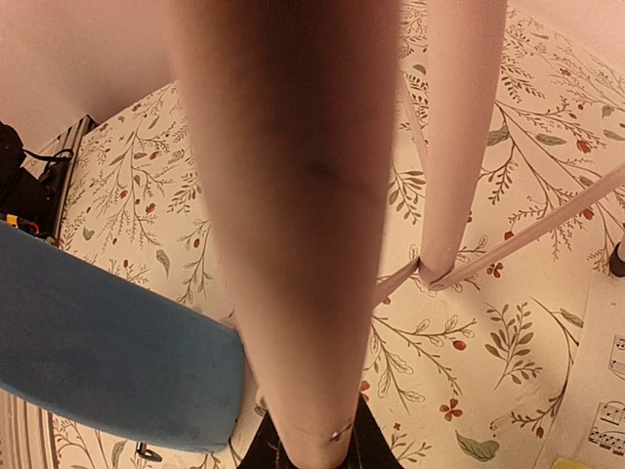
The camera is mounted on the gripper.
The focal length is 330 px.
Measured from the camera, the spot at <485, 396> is 15.6 centimetres away.
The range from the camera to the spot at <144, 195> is 31.0 centimetres.
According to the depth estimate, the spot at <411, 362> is 17.8 centimetres from the camera.
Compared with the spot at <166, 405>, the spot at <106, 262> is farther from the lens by 14.2 centimetres.
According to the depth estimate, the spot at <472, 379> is 16.3 centimetres from the camera.
